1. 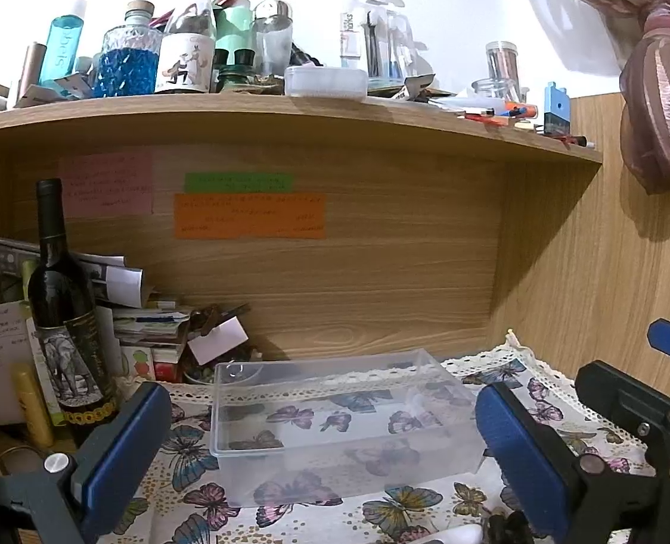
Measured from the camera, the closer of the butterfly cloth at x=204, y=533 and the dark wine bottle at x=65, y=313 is the butterfly cloth.
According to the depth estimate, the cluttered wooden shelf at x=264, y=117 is 27.9 cm from the camera.
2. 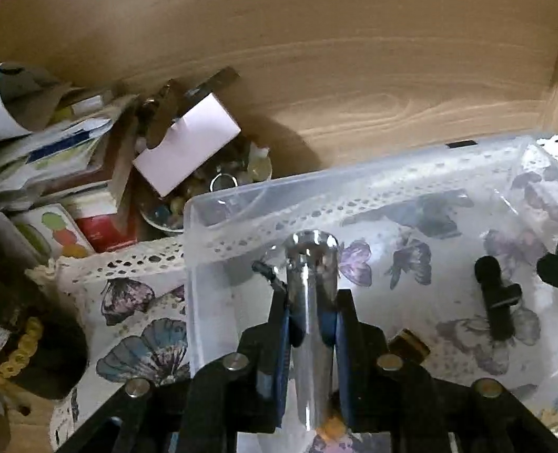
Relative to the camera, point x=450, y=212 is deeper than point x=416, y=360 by 8.8 cm.
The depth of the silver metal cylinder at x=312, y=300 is 11.2 cm.
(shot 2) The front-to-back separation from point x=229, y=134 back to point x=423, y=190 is 5.6 cm.
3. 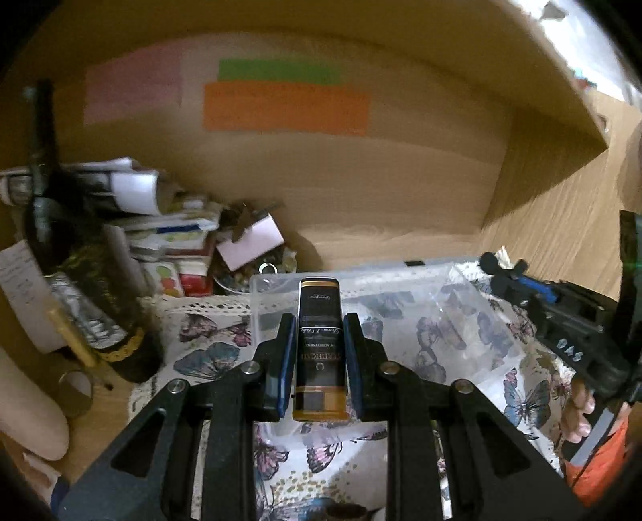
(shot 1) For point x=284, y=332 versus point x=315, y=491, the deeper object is point x=284, y=332.
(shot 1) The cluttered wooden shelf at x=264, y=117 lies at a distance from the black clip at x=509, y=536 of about 41.5 cm.
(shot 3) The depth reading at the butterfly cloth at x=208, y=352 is 22.7 cm.
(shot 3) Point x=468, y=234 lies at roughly 46.5 cm from the camera.
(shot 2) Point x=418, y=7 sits 22.7 cm from the camera.
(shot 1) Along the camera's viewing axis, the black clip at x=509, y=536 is 22.7 cm out.
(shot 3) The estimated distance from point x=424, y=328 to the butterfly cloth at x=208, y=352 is 26.7 cm.
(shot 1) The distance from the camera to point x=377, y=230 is 54.2 cm.
